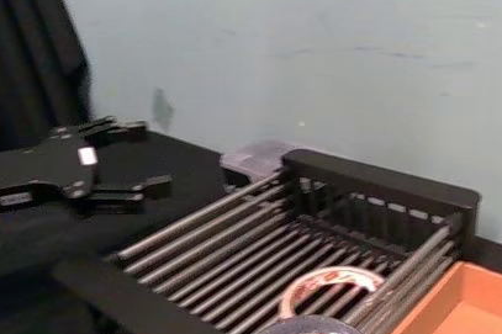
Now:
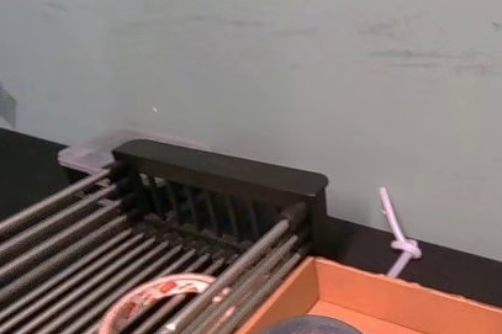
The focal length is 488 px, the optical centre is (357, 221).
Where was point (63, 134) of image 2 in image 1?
[210, 141]
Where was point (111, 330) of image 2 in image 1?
[291, 306]
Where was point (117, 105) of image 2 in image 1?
[267, 118]
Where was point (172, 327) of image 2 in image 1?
[368, 304]
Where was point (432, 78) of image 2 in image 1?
out of view
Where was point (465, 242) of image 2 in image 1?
out of view
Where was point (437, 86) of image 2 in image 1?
out of view
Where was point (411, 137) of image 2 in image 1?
out of view
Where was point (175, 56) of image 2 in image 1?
[332, 79]
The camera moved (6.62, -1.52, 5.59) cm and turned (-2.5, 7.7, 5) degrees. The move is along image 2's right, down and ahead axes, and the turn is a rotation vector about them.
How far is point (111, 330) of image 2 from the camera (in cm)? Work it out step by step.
Match in image 1: (291, 306)
Lens distortion: small
Without the rotation = (291, 306) rotated by (2.5, -7.7, -5) degrees = (230, 295)
Shift in x = 230 - 111 = 119 px
Pixels from centre = 230 - 357 = -127 px
Depth = (focal length * move right - pixels from centre * move ahead) / shift = (488 * 6.62 - (-127) * 5.59) / 119 = (3230.56 - (-709.93)) / 119 = 3940.49 / 119 = 33.1 cm
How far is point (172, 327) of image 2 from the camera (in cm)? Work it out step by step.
Match in image 1: (368, 304)
Lens distortion: small
Without the rotation = (368, 304) rotated by (2.5, -7.7, -5) degrees = (309, 284)
Shift in x = 309 - 172 = 137 px
Pixels from centre = 309 - 357 = -48 px
Depth = (focal length * move right - pixels from centre * move ahead) / shift = (488 * 6.62 - (-48) * 5.59) / 137 = (3230.56 - (-268.32)) / 137 = 3498.88 / 137 = 25.5 cm
